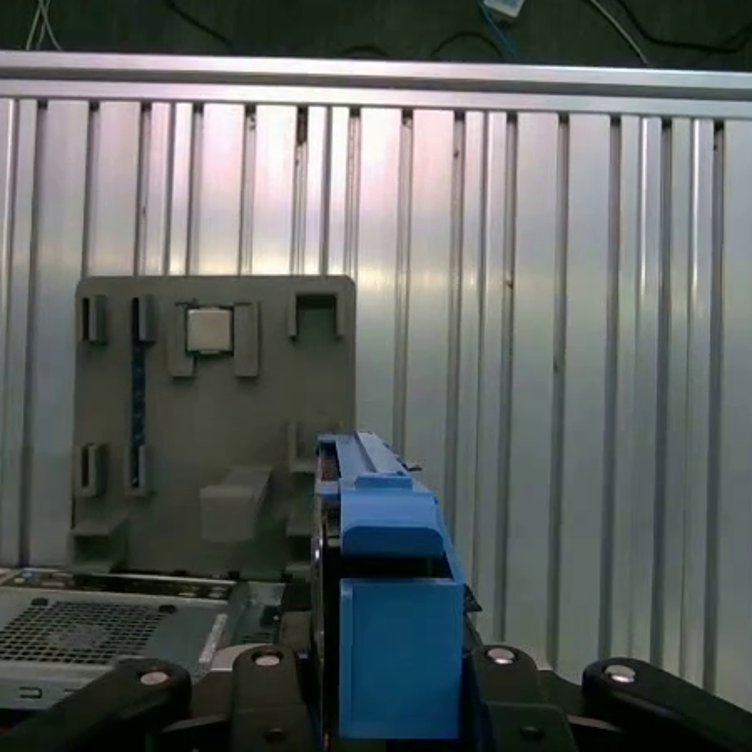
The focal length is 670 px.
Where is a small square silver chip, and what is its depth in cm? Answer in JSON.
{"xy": [208, 333], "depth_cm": 48.4}
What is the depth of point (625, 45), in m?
1.37
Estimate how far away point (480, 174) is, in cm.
50.8
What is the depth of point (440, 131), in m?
0.51
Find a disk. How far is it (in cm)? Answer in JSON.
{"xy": [378, 567], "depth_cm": 11.8}
